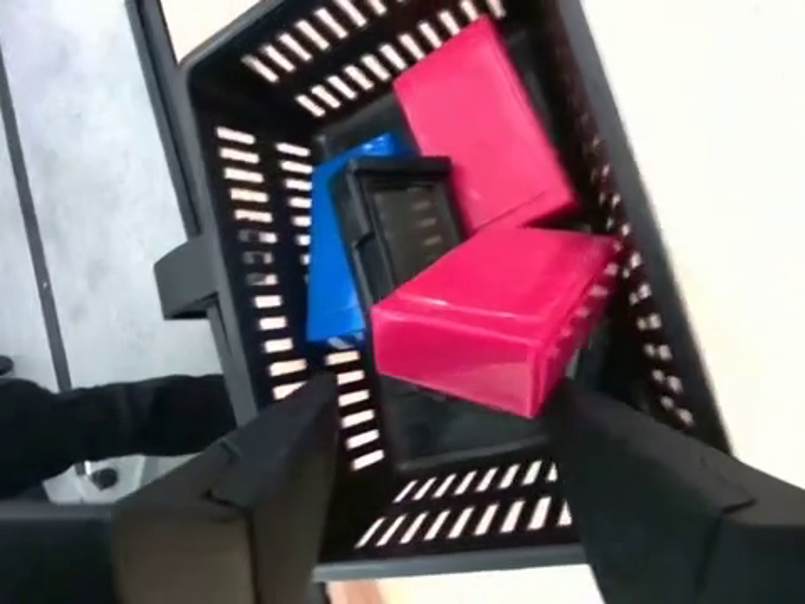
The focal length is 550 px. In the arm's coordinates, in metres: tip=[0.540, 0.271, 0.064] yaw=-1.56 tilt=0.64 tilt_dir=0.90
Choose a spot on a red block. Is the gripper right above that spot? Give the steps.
Red block: at (485, 319)
Going straight down, the gripper lands at: (445, 398)
Gap right in the picture ≈ 0.012 m
Gap up in the picture ≈ 0.016 m
Picture right, in the arm's axes = (cos(yaw), sin(yaw)) = (cos(-1.56), sin(-1.56)) = (0.011, -1.000)
Picture up, in the arm's axes = (-sin(yaw), cos(yaw)) = (1.000, 0.011)
Move = gap right × picture right + gap up × picture up = 0.012 × (0.011, -1.000) + 0.016 × (1.000, 0.011) = (0.016, -0.012) m
Goal = tip + move = (0.540, 0.271) + (0.016, -0.012) = (0.556, 0.259) m
Length of the move = √(0.016² + (-0.012)²) = 0.02000 m
Lined up (within 0.02 m)? 0.02000 ≥ 0.02, so no
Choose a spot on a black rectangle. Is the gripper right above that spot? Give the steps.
Black rectangle: at (401, 218)
Going straight down, the gripper lands at: (445, 398)
Gap right in the picture ≈ -0.027 m
Gap up in the picture ≈ 0.043 m
Picture right, in the arm's axes = (cos(yaw), sin(yaw)) = (cos(-1.56), sin(-1.56)) = (0.011, -1.000)
Picture up, in the arm's axes = (-sin(yaw), cos(yaw)) = (1.000, 0.011)
Move = gap right × picture right + gap up × picture up = -0.027 × (0.011, -1.000) + 0.043 × (1.000, 0.011) = (0.043, 0.027) m
Goal = tip + move = (0.540, 0.271) + (0.043, 0.027) = (0.583, 0.298) m
Length of the move = √(0.043² + 0.027²) = 0.051 m
Lined up (within 0.02 m)? 0.051 ≥ 0.02, so no
